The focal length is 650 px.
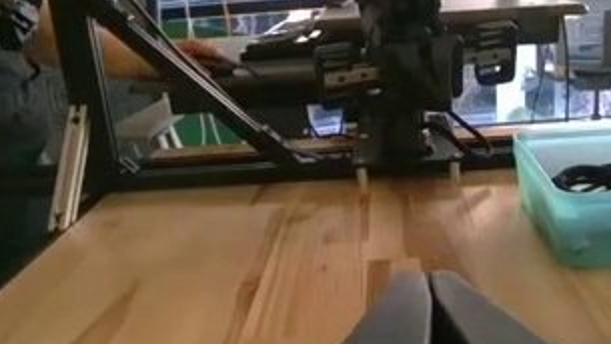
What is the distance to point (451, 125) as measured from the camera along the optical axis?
32.24 inches

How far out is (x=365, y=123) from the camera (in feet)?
2.66

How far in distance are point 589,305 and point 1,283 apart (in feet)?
1.62

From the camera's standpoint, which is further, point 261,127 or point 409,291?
point 261,127

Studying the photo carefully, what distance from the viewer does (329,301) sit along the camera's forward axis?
0.50 m

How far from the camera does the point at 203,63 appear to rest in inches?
46.22

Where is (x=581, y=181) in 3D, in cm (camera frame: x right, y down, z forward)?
(27.0, 0.9, 60.7)

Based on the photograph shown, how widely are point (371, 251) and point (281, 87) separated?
1.969 ft

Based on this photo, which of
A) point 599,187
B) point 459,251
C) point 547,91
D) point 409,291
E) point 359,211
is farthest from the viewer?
point 547,91

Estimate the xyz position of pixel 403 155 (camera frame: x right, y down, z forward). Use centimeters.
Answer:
(11.7, -2.0, 76.0)

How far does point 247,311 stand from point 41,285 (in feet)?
0.66

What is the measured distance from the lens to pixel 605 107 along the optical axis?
3273mm

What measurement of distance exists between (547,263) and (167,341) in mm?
305

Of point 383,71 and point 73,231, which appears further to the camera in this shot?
point 73,231

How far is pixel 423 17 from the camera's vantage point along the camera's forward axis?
0.58 m

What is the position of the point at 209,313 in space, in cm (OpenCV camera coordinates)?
(-7.2, 10.8, 50.4)

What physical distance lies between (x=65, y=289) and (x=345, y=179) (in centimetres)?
33.2

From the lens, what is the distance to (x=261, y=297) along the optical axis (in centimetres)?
51.9

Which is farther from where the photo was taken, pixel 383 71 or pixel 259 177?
pixel 259 177

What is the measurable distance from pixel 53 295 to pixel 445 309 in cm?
53.6

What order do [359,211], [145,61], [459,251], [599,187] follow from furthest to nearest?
[145,61] → [359,211] → [599,187] → [459,251]

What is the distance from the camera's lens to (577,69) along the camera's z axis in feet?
10.67

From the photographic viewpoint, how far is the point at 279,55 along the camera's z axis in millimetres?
1254
